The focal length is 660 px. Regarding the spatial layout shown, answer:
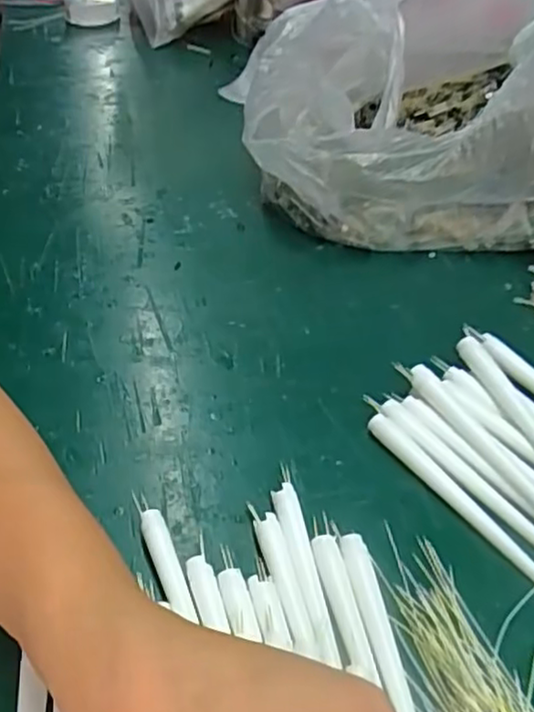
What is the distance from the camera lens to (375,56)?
20.90 inches

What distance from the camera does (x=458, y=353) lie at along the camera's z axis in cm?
39.3

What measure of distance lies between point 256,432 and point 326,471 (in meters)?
0.04

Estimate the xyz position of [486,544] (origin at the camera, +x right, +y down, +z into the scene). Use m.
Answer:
(0.096, 0.087, 0.318)

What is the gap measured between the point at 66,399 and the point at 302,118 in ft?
1.09

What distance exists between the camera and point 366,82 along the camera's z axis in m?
0.55

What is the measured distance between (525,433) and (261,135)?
0.25 meters

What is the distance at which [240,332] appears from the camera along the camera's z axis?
409mm

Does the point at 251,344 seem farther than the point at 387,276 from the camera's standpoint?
No

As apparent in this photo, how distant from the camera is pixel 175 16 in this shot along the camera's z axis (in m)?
0.74

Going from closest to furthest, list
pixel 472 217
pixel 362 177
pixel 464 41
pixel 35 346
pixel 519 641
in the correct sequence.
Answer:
pixel 519 641 < pixel 35 346 < pixel 362 177 < pixel 472 217 < pixel 464 41

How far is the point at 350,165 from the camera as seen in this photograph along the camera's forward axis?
425mm

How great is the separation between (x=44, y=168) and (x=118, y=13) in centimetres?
36.9

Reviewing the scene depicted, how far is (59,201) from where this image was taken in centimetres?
50.1

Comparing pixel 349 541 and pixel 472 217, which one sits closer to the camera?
pixel 349 541

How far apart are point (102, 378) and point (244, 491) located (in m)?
0.11

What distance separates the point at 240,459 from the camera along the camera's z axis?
0.34 m

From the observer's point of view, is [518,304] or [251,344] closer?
[251,344]

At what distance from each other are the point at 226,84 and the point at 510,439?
46.3 cm

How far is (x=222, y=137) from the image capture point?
0.60 m

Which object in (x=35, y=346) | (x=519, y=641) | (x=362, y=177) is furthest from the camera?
(x=362, y=177)

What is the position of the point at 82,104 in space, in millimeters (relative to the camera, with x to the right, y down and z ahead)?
(-182, -241, 632)

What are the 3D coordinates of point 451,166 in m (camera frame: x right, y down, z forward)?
(0.100, -0.107, 0.419)
